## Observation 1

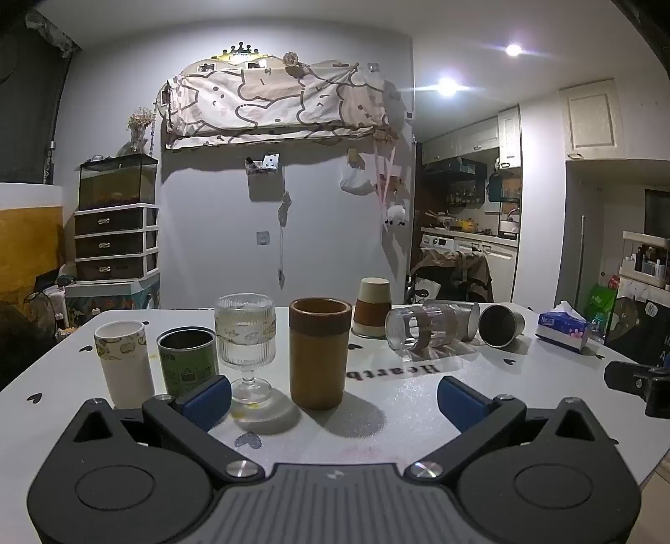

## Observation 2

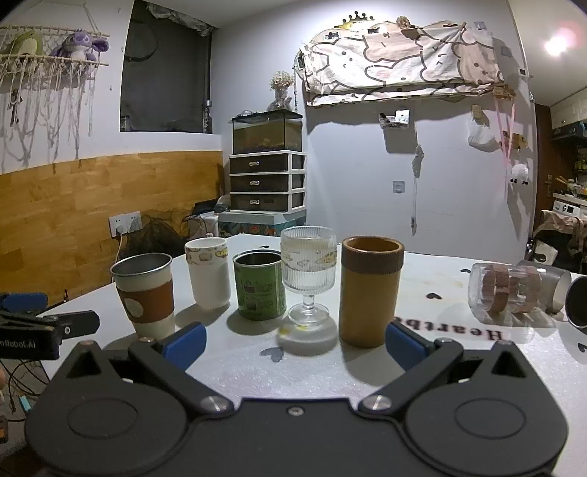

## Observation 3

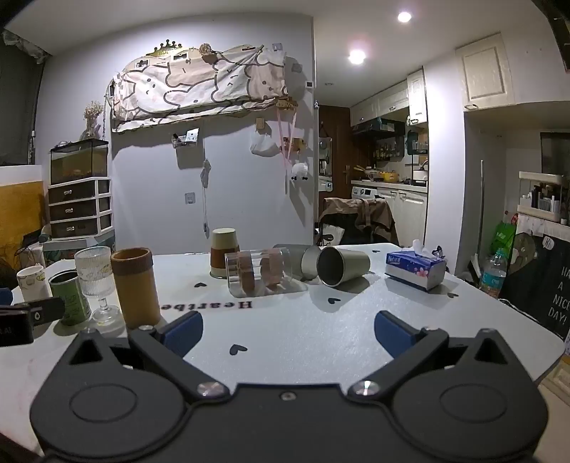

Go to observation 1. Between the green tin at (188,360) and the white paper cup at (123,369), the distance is 8 centimeters.
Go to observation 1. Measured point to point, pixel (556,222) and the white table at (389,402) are 188 centimeters apart.
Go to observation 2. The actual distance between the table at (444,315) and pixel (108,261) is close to 122 centimeters.
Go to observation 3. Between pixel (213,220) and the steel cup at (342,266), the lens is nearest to the steel cup at (342,266).
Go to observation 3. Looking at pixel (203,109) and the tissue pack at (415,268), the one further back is pixel (203,109).
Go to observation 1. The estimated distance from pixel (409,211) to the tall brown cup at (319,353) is 118 centimeters.
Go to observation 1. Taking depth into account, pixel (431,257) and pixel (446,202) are 254 centimeters apart.
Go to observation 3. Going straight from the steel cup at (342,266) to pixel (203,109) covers 110 centimeters.
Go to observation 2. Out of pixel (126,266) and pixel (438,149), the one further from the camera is pixel (438,149).
